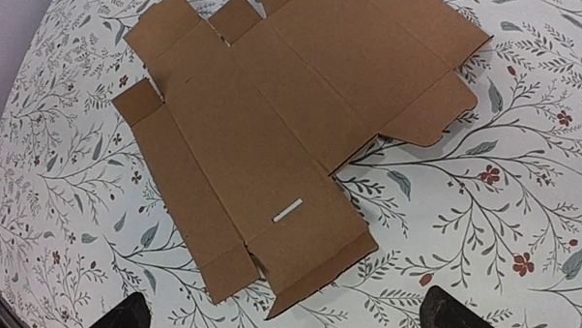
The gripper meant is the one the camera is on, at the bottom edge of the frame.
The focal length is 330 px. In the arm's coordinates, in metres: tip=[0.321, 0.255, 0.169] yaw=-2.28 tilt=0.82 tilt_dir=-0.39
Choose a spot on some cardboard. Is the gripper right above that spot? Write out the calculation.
Cardboard: pixel (353, 54)
Spot straight below the gripper: (351, 274)
Gap right in the picture ≈ 0.018 m
Gap up in the picture ≈ 0.186 m
Picture right, in the arm's axes = (cos(yaw), sin(yaw)) = (cos(-2.28), sin(-2.28)) = (-0.651, -0.759)
Picture up, in the arm's axes = (-sin(yaw), cos(yaw)) = (0.759, -0.651)
Move = gap right * picture right + gap up * picture up = 0.018 * (-0.651, -0.759) + 0.186 * (0.759, -0.651) = (0.129, -0.135) m
Target = tip + move = (0.321, 0.255) + (0.129, -0.135) = (0.450, 0.120) m
Distance to move = sqrt(0.129^2 + (-0.135)^2) = 0.187 m
Lined up (within 0.02 m)? 0.187 >= 0.02, so no
